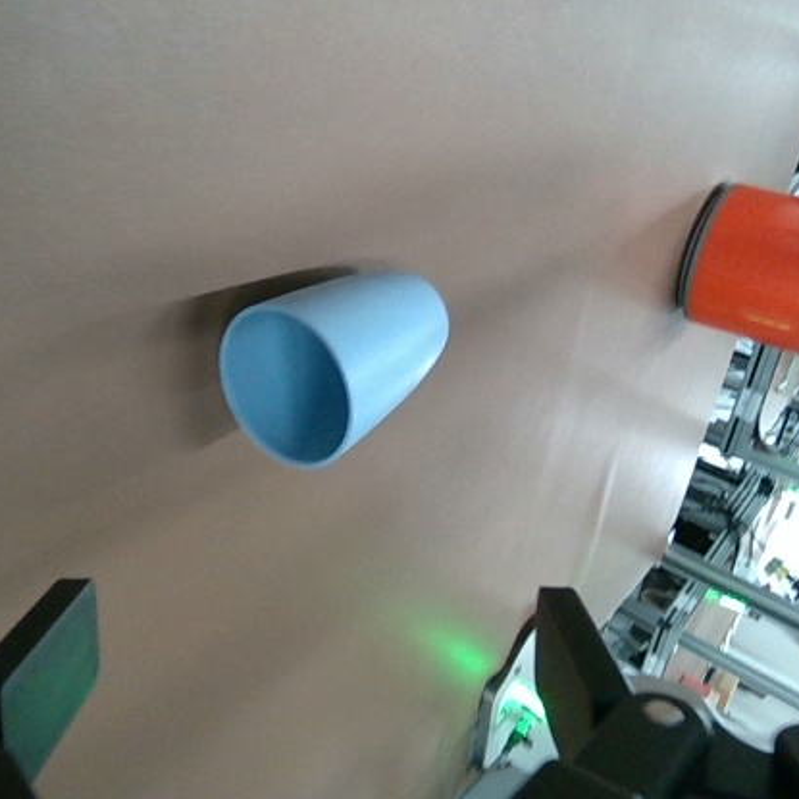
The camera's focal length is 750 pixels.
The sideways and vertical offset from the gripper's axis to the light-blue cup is 9 millimetres to the right and 38 millimetres up.
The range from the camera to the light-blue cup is 315 millimetres.
